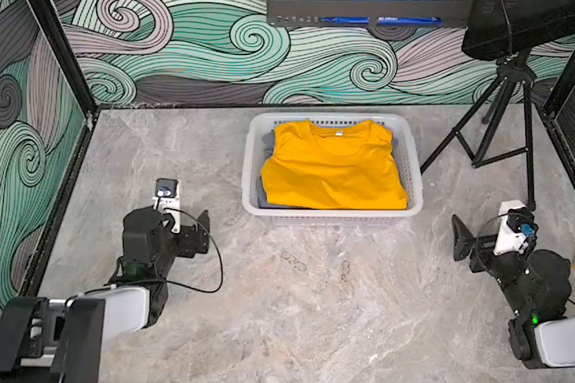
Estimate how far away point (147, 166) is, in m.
1.115
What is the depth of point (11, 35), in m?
0.952
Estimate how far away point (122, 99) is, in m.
1.267
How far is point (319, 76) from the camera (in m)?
1.214
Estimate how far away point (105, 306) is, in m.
0.502
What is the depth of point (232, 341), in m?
0.862
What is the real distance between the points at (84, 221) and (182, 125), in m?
0.319
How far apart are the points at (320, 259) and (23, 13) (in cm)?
78.5
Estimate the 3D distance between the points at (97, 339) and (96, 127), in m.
0.819
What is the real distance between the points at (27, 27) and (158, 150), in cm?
37.0
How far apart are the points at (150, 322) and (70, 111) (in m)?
0.705
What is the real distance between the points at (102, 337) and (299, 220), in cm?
50.9
